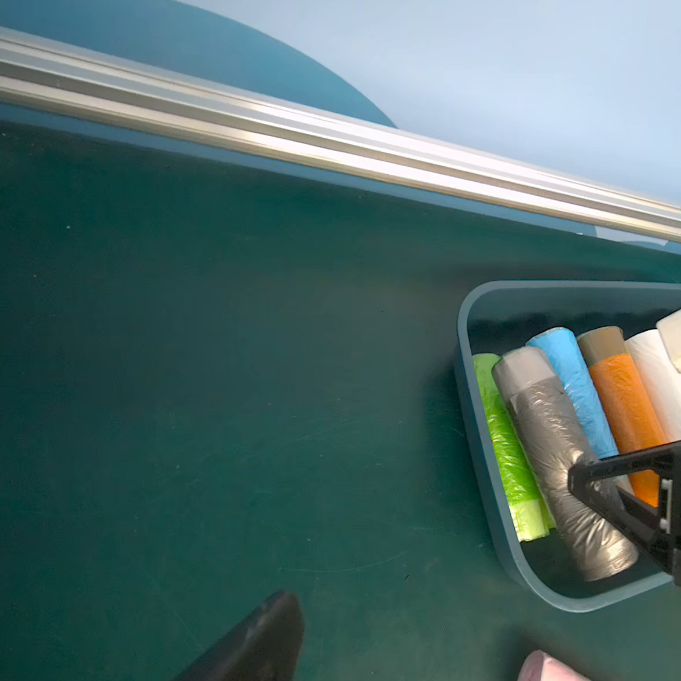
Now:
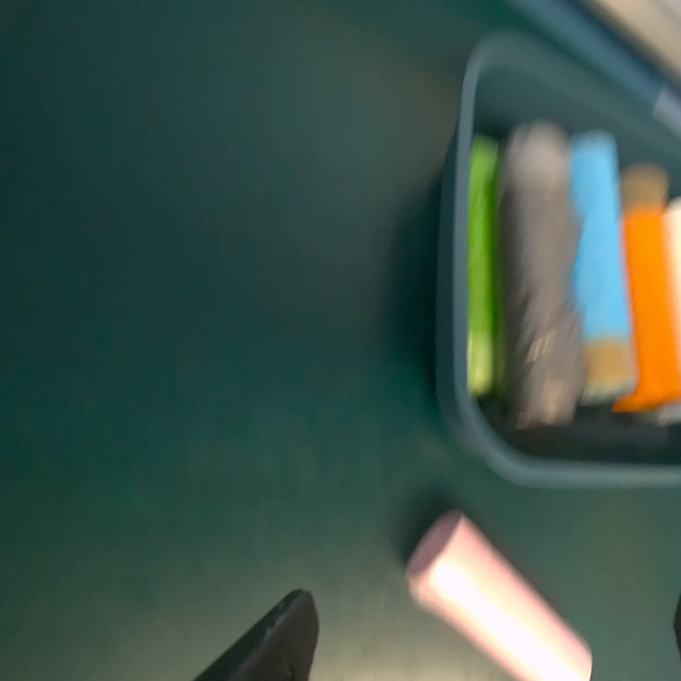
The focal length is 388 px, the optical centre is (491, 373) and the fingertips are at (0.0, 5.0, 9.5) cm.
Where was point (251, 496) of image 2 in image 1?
out of view
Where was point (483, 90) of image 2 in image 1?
[470, 315]
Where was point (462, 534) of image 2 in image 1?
[549, 672]
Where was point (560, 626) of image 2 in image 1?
out of view
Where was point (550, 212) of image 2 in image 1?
[545, 400]
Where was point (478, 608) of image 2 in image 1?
out of view
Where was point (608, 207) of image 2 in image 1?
[578, 373]
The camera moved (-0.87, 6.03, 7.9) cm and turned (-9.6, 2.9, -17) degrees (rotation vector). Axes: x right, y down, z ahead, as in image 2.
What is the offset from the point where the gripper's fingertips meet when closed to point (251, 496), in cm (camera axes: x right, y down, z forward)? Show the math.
In image 1: out of view, so can't triangulate
Depth by eye ≈ 20.0 cm
Right of the camera ≈ -12.4 cm
Down from the camera ≈ 5.9 cm
Offset = (right, down, depth) - fingertips = (-12.4, 5.9, 20.0) - (0.0, 5.0, 9.5) = (-12.4, 0.9, 10.5) cm
Between the fingers? no
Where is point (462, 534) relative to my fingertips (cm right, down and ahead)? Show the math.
In image 1: (549, 672)
Lens distortion: small, but non-square pixels can throw off triangulation
Depth by eye ≈ 21.6 cm
Right of the camera ≈ -1.6 cm
Down from the camera ≈ 8.3 cm
Offset = (right, down, depth) - fingertips = (-1.6, 8.3, 21.6) - (0.0, 5.0, 9.5) = (-1.6, 3.3, 12.1) cm
Between the fingers? no
